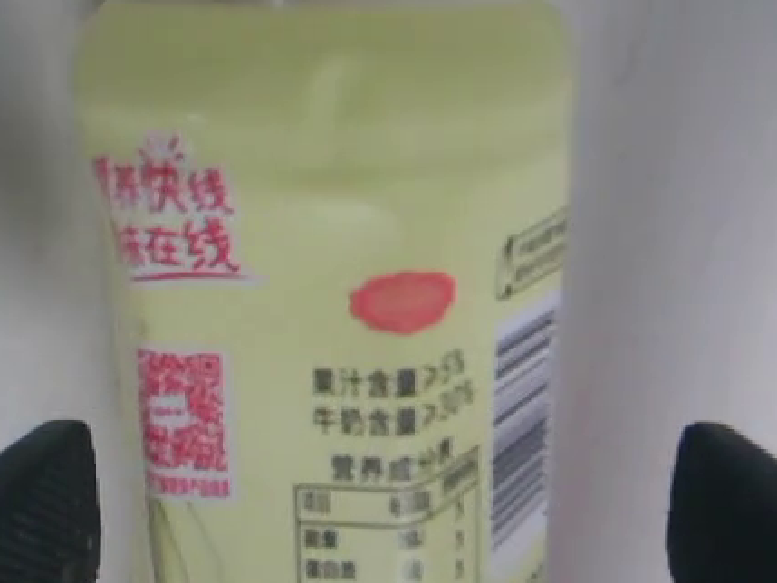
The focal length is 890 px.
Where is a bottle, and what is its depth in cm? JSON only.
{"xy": [332, 346], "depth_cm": 9.7}
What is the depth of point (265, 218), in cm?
9.2
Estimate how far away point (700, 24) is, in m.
0.188
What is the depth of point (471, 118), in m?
0.095
